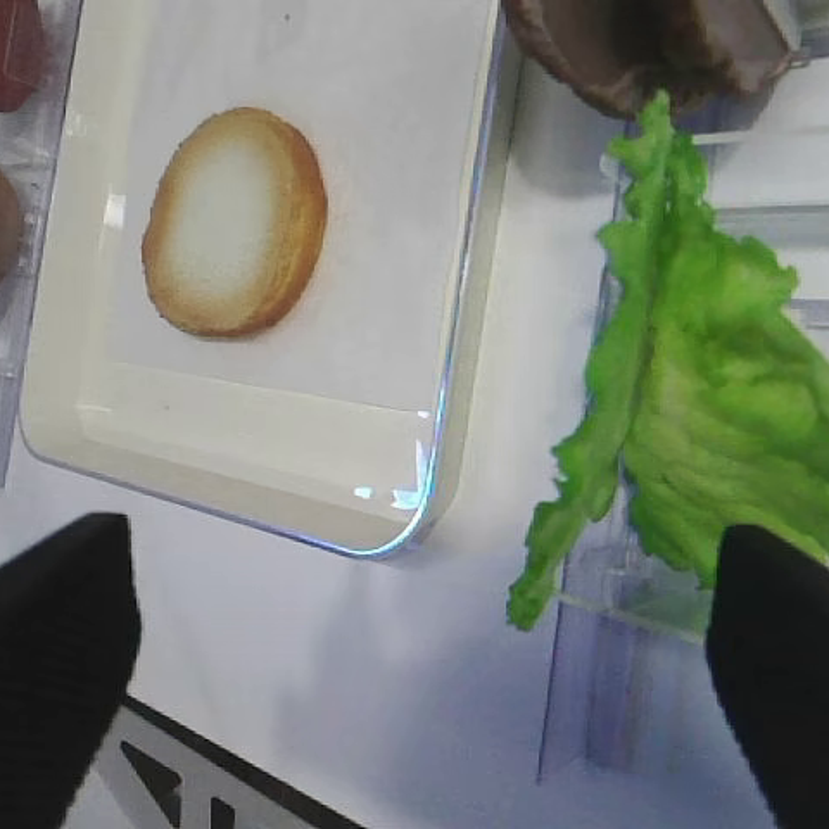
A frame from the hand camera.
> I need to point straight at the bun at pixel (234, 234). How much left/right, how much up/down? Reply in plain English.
7.8 cm to the left and 0.2 cm up in the gripper's frame.
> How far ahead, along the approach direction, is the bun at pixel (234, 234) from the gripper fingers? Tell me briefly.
23.0 cm forward.
